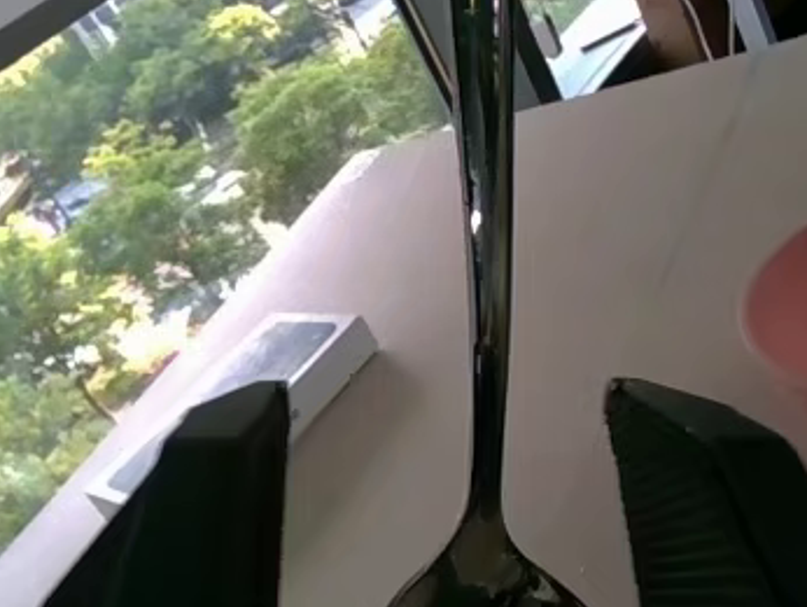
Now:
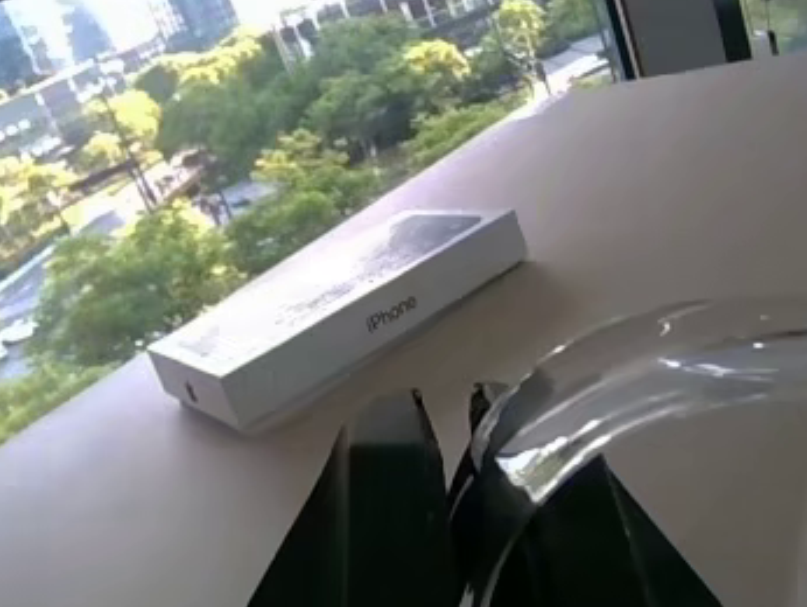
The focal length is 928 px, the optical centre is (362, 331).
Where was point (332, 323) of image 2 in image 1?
hidden
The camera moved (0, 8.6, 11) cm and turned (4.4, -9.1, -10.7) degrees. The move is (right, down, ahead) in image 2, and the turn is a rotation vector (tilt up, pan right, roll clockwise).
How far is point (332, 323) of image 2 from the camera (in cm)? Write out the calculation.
In image 1: hidden, so can't triangulate
Depth ≈ 41.0 cm
